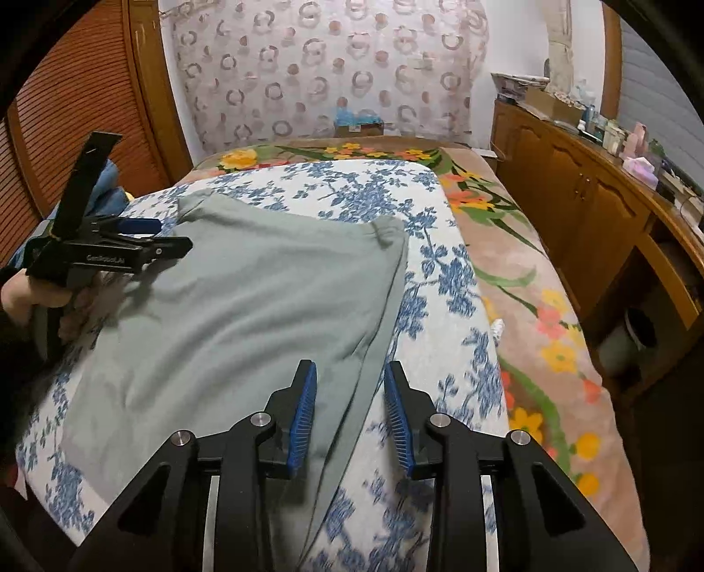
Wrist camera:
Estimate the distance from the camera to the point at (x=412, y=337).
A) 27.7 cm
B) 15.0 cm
B) 15.0 cm
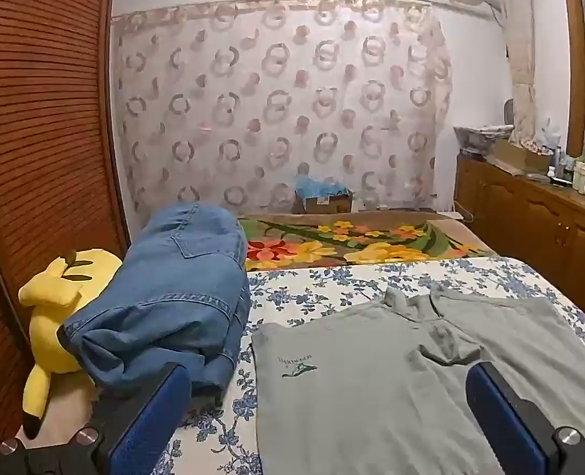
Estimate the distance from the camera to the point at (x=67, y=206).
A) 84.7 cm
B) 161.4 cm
A) 84.7 cm
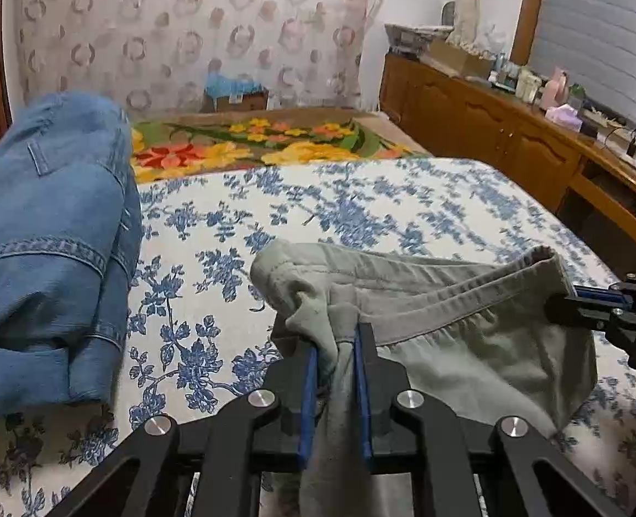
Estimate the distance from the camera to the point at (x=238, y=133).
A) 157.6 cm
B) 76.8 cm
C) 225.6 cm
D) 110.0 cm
D) 110.0 cm
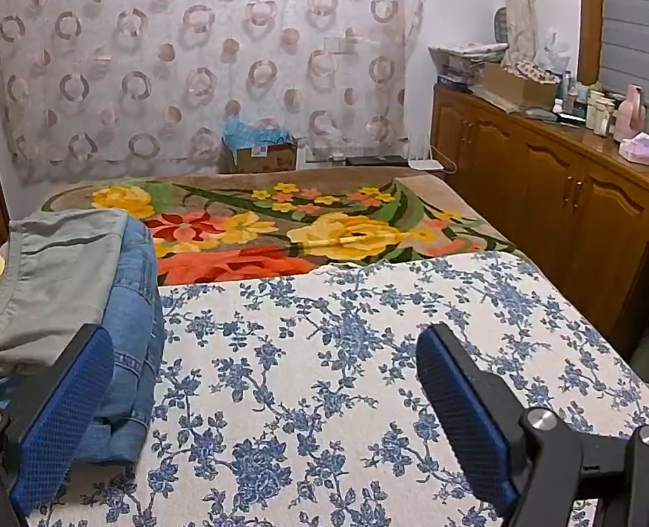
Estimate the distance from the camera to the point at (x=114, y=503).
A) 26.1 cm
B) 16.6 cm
A) 26.1 cm
